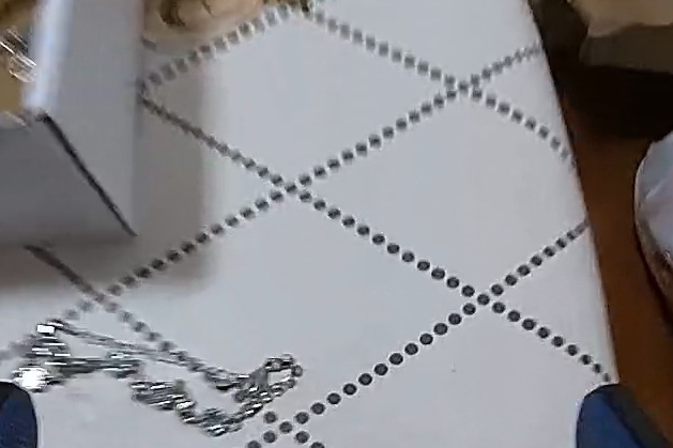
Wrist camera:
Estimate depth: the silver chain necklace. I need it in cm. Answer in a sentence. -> The camera is separated from the silver chain necklace by 17.4 centimetres.
